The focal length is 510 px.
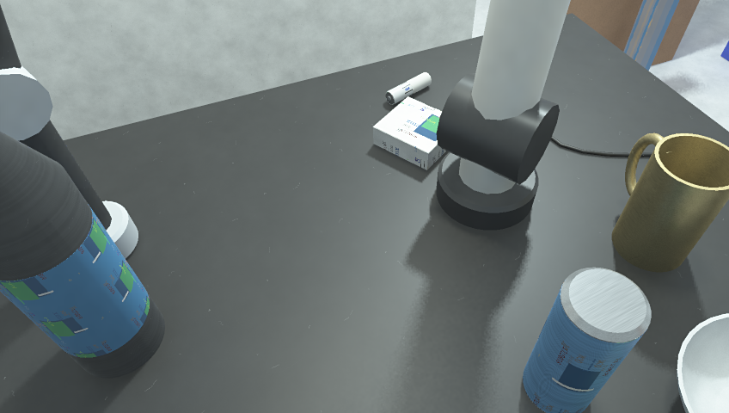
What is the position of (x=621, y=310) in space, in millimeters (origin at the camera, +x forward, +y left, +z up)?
(310, -155, -63)

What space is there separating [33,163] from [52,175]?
0.013m

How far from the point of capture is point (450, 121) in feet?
1.535

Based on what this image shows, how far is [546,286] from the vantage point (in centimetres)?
47.8

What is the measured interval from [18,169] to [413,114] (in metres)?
0.412

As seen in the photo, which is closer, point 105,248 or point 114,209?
point 105,248

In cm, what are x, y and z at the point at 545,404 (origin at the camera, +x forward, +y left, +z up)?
(39.0, -13.8, -15.1)

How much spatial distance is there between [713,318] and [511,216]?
18.3cm

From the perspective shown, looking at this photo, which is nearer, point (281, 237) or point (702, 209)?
point (702, 209)

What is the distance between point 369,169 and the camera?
23.22 inches

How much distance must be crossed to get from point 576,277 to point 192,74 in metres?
0.841

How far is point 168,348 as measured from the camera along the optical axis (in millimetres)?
452

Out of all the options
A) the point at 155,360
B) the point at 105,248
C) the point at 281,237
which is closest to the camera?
the point at 105,248

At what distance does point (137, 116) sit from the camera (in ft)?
3.242

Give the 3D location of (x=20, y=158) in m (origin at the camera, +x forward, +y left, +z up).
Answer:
(0.301, 0.202, 0.028)

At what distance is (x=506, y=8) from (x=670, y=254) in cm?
26.6

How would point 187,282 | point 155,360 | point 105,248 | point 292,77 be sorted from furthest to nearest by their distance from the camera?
point 292,77 → point 187,282 → point 155,360 → point 105,248

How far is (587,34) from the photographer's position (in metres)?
0.756

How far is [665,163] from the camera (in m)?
0.464

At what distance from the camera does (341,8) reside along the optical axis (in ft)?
3.218

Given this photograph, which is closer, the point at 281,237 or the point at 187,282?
the point at 187,282

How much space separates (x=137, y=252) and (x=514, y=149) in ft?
1.252

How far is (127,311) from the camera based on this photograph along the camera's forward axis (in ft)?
1.317
